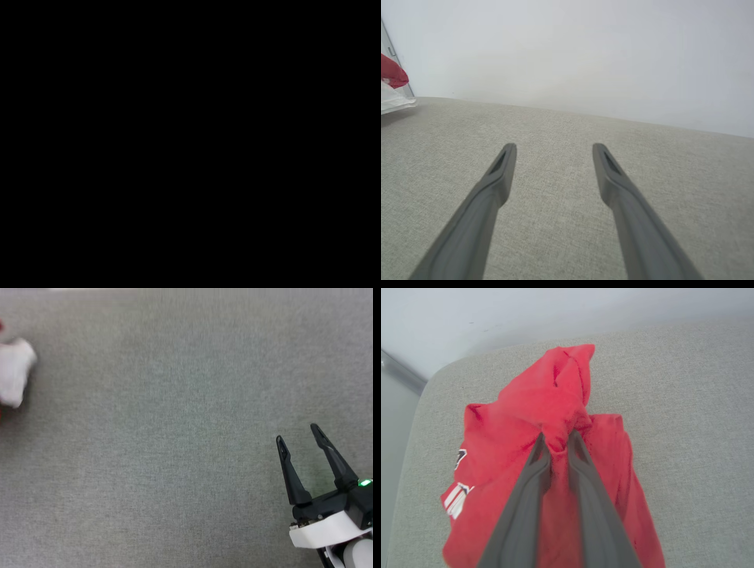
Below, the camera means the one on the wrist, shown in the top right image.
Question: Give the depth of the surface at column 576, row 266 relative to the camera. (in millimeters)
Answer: Approximately 145 mm.

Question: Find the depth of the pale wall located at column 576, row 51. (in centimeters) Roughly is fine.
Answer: Close to 50 cm.

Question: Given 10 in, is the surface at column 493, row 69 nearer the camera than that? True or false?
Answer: false

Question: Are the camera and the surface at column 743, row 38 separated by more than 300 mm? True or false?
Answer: true

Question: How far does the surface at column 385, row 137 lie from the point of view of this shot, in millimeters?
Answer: Looks like 295 mm.

